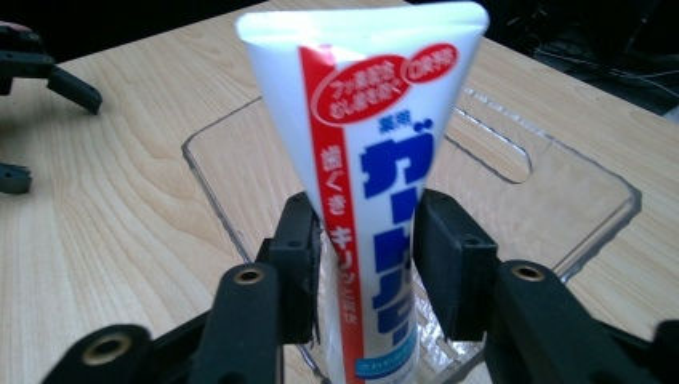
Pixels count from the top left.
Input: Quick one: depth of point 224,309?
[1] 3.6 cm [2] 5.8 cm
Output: [2]
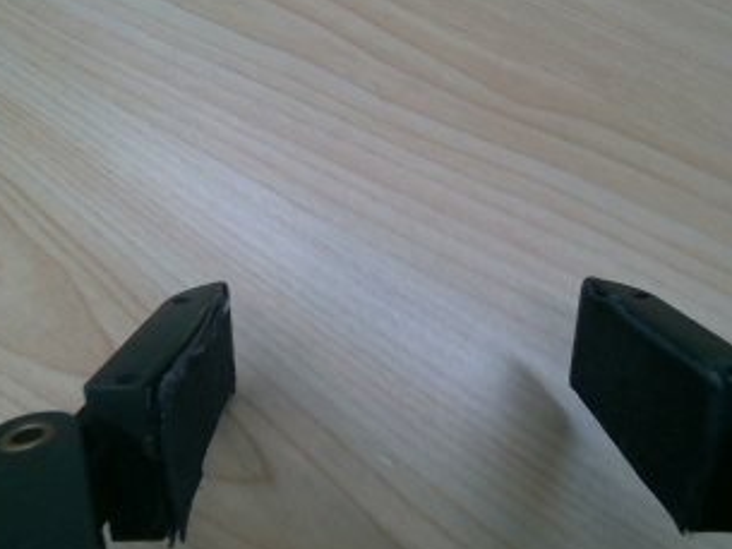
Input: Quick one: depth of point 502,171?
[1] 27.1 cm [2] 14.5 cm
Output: [2]
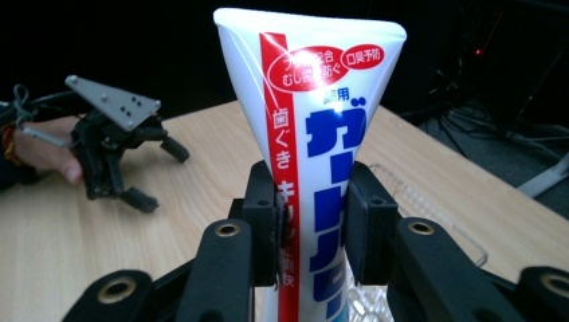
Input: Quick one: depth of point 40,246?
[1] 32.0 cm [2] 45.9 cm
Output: [1]
